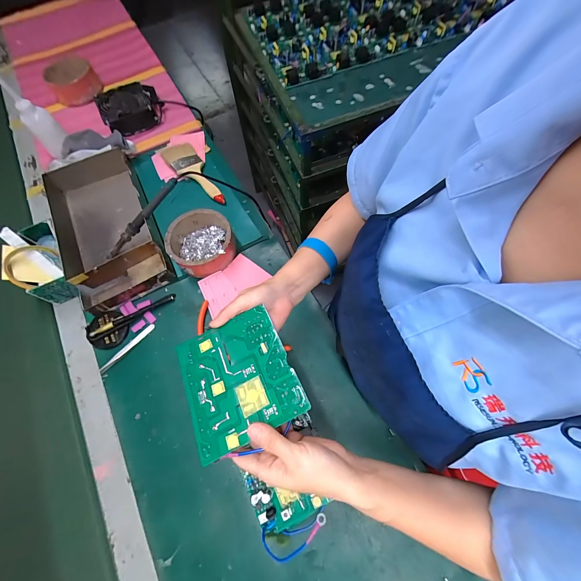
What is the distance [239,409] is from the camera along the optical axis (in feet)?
0.907

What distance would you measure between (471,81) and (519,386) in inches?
8.11

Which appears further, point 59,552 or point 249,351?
point 59,552

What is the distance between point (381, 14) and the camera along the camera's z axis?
2.469 ft

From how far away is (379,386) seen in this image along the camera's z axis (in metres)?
0.276

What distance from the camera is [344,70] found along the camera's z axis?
670 mm

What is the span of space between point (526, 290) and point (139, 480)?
0.527 meters

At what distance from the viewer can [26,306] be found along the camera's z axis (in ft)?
1.566

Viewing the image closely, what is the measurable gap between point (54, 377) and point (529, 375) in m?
0.623

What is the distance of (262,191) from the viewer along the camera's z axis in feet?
4.605

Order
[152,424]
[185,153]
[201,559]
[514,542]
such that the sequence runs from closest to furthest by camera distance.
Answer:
[514,542] < [201,559] < [152,424] < [185,153]

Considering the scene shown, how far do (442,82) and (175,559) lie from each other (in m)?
0.620

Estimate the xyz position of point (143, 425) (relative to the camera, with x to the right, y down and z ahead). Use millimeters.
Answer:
(-236, 216, 442)

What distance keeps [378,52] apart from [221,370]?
2.783ft

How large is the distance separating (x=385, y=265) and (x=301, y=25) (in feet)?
2.824

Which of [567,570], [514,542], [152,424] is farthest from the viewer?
[152,424]

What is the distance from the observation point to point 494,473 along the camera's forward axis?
0.209 meters

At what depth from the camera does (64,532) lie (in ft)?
1.310

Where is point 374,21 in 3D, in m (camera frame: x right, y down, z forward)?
(0.224, -0.719, 0.735)

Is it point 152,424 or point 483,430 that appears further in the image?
point 152,424

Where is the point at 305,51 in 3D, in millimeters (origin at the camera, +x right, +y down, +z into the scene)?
(36, -600, 691)

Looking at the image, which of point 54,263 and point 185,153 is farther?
point 185,153

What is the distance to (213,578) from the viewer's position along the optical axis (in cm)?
36.7
